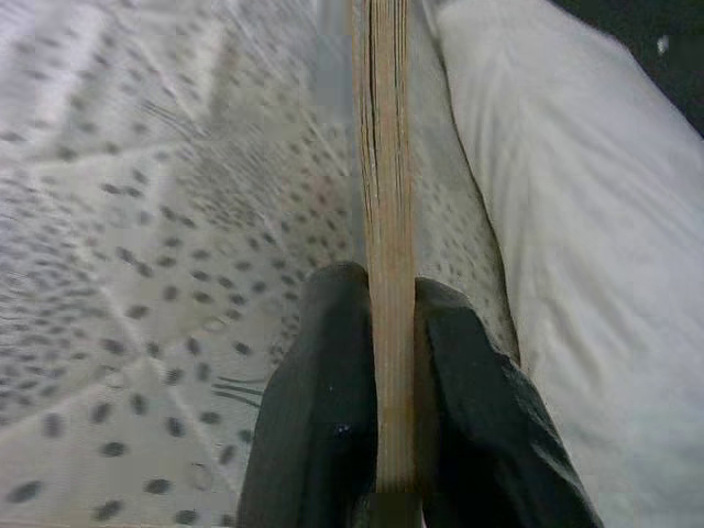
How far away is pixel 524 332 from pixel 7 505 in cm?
31.6

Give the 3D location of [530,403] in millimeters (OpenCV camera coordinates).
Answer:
(24, 19, 62)

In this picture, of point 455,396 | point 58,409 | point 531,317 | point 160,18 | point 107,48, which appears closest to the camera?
point 455,396

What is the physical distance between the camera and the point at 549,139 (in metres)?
0.398

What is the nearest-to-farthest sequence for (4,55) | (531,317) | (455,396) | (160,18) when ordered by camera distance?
1. (455,396)
2. (4,55)
3. (160,18)
4. (531,317)

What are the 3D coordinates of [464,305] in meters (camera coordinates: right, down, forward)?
(0.018, 0.007, 0.078)

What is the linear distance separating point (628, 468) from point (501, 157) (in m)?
0.275

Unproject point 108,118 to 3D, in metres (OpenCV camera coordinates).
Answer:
(-0.131, -0.076, 0.231)

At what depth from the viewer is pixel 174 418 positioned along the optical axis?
0.186 metres

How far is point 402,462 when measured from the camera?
74mm

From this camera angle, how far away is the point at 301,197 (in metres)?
0.295

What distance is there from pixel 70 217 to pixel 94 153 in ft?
0.128

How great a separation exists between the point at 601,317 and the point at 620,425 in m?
0.070

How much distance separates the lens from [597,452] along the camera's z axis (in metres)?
0.282

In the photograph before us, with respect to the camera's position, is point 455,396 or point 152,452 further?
point 152,452

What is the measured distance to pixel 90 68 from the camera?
0.780ft

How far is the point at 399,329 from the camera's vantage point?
0.244 ft

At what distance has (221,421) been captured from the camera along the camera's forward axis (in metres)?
0.196

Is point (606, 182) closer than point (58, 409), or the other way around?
point (58, 409)

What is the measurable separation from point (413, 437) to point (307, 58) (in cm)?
37.0

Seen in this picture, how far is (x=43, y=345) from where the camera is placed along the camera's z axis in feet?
0.554

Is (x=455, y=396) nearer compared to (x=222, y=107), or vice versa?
(x=455, y=396)

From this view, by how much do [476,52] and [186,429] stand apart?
19.20 inches
